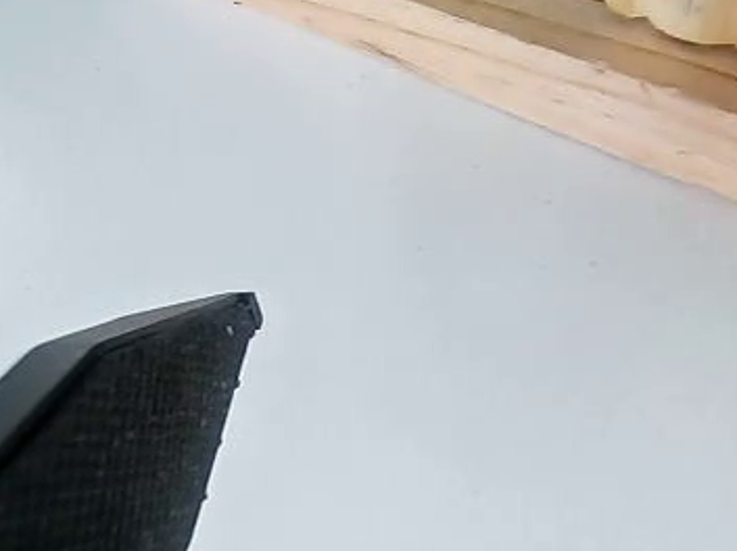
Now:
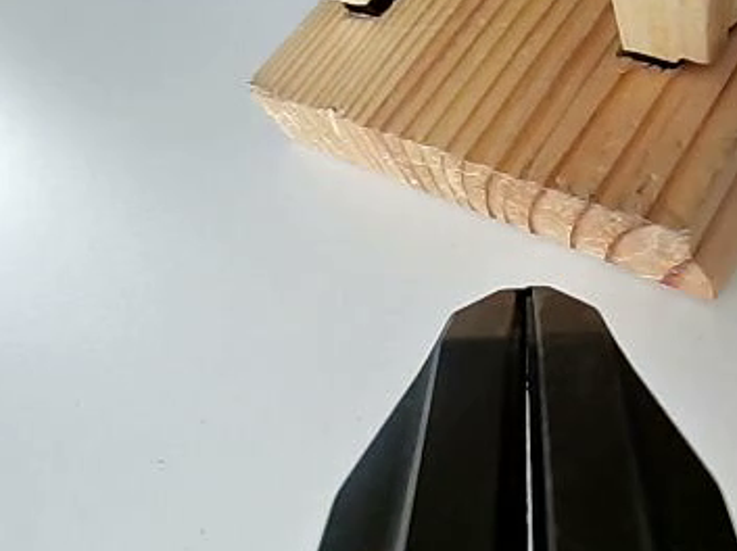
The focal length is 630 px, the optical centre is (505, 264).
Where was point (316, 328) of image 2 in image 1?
out of view
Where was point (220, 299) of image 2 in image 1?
out of view
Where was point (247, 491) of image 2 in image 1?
out of view
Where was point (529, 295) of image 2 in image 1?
on the gripper
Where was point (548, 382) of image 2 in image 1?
on the gripper
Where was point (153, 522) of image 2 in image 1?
out of view
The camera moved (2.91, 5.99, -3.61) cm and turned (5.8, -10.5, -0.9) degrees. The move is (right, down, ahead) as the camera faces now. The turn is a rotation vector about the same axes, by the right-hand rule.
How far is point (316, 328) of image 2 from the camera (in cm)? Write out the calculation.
In image 1: out of view, so can't triangulate
Depth by eye ≈ 14.6 cm
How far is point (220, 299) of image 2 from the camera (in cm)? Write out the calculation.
In image 1: out of view, so can't triangulate
Depth by eye ≈ 16.1 cm
